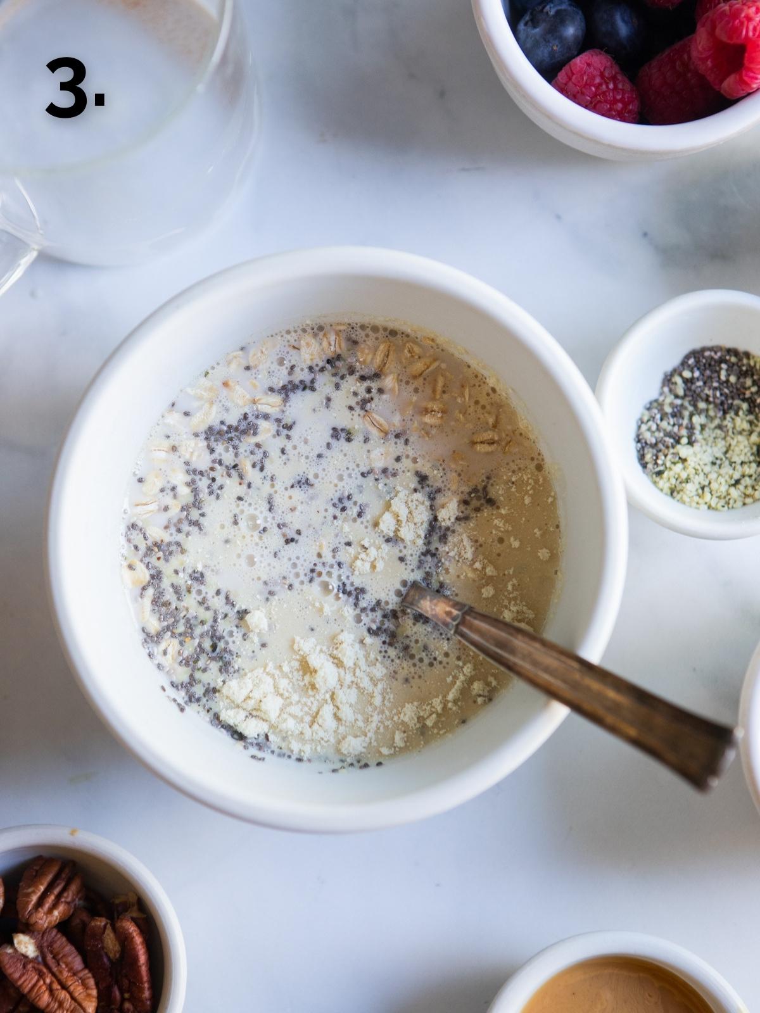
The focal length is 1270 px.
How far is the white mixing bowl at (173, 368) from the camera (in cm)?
27.1
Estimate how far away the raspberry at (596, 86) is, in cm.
29.6
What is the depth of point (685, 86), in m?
0.299
